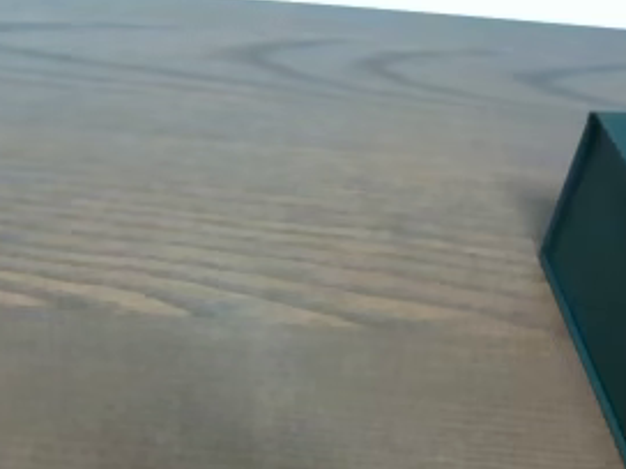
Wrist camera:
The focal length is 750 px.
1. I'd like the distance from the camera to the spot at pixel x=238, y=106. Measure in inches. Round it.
18 inches from the camera.
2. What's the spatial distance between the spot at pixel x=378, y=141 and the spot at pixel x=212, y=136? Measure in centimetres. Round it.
It's about 10 centimetres.
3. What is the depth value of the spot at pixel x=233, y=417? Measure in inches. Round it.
Maybe 11 inches.
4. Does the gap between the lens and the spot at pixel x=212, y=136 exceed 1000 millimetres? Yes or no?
No.
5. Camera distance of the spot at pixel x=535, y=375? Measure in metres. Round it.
I'd estimate 0.31 metres.
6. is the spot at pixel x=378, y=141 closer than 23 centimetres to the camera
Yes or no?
No.
